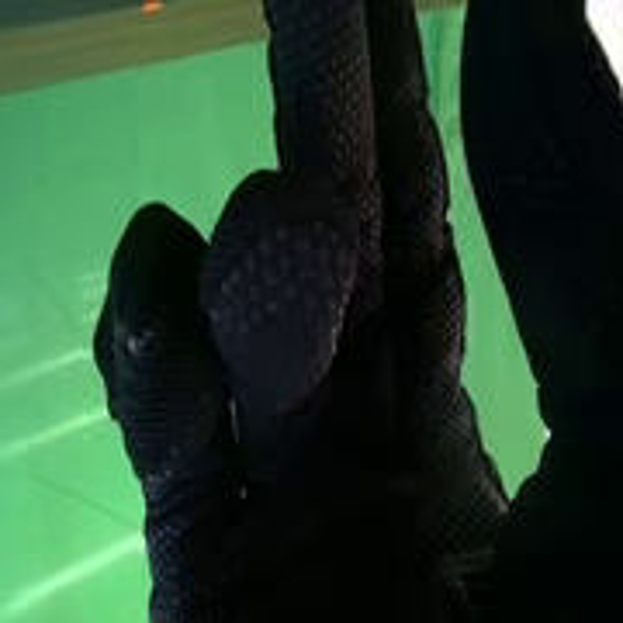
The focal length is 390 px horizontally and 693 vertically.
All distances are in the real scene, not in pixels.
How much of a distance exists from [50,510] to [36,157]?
1.114 feet

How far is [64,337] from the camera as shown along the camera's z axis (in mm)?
664

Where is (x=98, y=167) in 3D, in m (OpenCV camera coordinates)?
(-0.355, -0.134, 0.648)

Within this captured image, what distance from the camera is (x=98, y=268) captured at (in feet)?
2.19

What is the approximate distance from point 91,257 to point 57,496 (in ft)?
0.81

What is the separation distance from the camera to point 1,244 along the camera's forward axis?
0.63 m

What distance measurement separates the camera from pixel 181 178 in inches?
27.10

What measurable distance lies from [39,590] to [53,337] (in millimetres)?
256

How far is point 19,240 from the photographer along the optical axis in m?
0.63

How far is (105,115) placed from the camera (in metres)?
0.64

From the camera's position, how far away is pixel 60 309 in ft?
2.16

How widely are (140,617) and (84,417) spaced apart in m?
0.25

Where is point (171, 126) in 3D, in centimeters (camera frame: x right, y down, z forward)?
(-24.2, -17.9, 67.5)

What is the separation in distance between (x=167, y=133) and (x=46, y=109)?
182mm

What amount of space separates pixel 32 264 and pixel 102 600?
36.1cm

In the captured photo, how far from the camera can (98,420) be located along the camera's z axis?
2.258 feet

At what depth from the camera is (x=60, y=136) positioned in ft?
2.05

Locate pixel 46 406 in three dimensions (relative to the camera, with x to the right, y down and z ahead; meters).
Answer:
(-0.454, 0.092, 0.659)
